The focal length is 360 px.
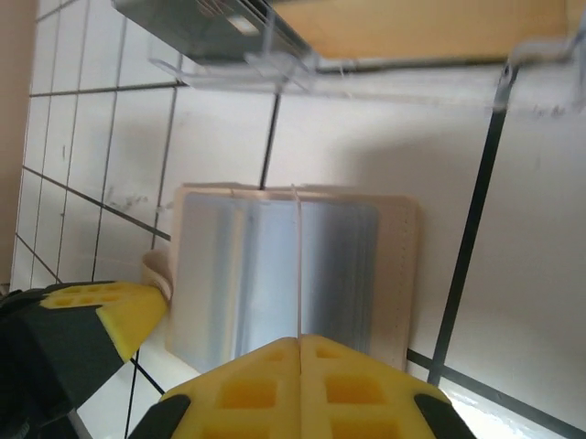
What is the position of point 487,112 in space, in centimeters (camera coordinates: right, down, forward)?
(6.1, -3.4, 11.2)

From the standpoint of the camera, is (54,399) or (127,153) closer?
(54,399)

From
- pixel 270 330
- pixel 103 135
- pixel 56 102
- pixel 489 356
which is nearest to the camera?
pixel 489 356

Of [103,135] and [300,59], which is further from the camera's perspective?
[103,135]

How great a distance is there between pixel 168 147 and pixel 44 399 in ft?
0.53

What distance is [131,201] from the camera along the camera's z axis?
27.7cm

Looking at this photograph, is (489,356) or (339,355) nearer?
(339,355)

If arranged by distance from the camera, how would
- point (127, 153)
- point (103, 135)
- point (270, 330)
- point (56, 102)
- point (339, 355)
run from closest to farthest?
point (339, 355) → point (270, 330) → point (127, 153) → point (103, 135) → point (56, 102)

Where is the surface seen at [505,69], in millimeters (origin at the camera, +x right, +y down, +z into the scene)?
(65, -47, 108)

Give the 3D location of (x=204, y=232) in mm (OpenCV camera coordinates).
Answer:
(-48, 5, 198)

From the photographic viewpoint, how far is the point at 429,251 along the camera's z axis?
122 millimetres

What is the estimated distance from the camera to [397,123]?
0.13 meters

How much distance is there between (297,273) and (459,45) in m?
0.10

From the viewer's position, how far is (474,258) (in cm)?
11.3

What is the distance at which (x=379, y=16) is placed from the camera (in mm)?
104

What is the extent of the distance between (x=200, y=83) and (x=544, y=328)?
0.21 m

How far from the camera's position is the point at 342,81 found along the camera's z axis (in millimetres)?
149

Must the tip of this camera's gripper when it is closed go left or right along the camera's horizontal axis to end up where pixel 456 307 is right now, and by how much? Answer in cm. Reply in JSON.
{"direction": "right", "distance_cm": 5.1}

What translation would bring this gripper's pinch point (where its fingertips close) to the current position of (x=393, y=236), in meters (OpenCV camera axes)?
(0.033, -0.030, 0.034)

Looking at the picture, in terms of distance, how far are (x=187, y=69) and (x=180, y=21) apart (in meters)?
0.07

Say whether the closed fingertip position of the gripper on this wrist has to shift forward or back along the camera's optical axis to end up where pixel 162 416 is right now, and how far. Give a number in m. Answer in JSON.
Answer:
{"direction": "back", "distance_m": 0.035}

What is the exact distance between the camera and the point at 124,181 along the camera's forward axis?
11.27 inches

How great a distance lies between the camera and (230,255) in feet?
0.59

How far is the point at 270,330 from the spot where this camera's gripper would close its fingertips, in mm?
70

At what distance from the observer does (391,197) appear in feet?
0.43

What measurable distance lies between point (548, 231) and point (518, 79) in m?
0.05

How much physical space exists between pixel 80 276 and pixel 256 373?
1.113 feet
